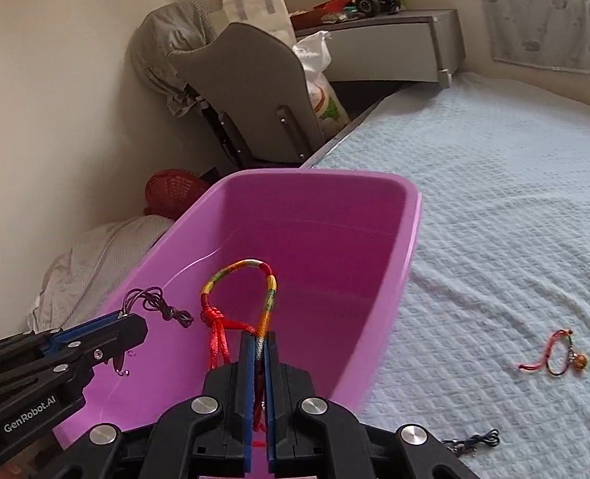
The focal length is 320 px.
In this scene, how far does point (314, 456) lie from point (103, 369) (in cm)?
29.4

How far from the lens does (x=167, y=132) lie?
1.230 m

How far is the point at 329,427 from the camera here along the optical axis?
68 millimetres

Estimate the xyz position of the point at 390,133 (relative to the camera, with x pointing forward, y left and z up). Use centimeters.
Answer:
(73.4, -24.0, 26.2)

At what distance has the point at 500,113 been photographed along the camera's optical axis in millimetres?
717

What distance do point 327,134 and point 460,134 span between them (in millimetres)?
389

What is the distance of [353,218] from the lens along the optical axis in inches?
13.78

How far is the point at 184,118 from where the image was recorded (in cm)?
126.0

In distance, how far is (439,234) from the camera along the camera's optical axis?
47.2 cm

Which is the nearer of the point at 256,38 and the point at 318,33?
the point at 256,38

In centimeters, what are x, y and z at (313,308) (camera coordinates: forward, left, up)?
(43.4, -2.6, -9.5)

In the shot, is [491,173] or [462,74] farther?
[462,74]

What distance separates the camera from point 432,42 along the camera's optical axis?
69.9cm

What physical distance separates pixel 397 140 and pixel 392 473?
738 mm

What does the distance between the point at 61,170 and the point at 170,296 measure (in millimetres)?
995

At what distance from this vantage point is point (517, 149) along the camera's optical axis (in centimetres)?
57.8

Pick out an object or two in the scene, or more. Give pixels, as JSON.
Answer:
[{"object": "dark clasp cord", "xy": [474, 441]}, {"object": "red string bracelet", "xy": [552, 357]}, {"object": "pale blue quilted bed", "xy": [539, 228]}]

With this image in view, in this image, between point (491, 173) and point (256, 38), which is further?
point (256, 38)
